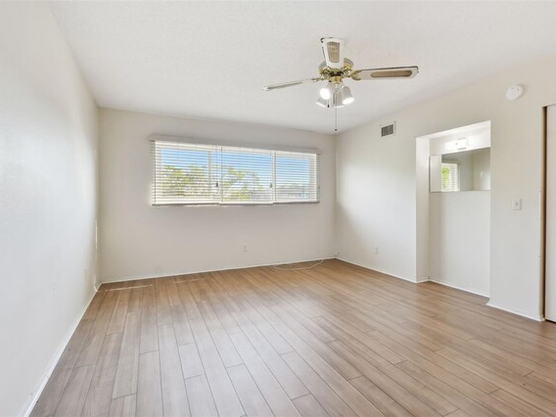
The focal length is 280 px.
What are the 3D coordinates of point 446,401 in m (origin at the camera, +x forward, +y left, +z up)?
(1.65, -1.01, -1.16)

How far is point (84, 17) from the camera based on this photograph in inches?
84.1

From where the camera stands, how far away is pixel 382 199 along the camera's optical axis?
470 centimetres

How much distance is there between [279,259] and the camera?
541 centimetres

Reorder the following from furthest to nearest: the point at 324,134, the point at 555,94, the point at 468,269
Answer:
the point at 324,134, the point at 468,269, the point at 555,94

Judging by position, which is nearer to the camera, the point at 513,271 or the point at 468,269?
the point at 513,271

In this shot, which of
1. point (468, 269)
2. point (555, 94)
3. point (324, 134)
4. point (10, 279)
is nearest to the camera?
point (10, 279)

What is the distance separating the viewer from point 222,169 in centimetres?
487

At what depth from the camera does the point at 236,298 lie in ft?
11.7

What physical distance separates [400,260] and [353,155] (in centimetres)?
214

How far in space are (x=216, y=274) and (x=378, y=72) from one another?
3755mm

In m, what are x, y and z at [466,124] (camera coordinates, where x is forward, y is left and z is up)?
(3.36, -2.30, 1.02)

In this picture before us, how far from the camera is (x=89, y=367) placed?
6.81ft

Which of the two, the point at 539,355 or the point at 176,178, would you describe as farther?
the point at 176,178

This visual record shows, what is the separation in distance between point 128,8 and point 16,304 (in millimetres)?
2027

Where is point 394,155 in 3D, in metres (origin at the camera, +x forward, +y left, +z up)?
(4.41, -1.86, 0.85)

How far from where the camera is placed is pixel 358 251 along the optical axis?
5.26 metres

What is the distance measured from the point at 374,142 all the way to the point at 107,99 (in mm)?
4113

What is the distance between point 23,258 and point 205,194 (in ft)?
10.5

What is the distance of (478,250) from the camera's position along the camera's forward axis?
140 inches

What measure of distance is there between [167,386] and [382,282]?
127 inches

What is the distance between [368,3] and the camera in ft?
6.35

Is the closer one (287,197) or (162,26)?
(162,26)
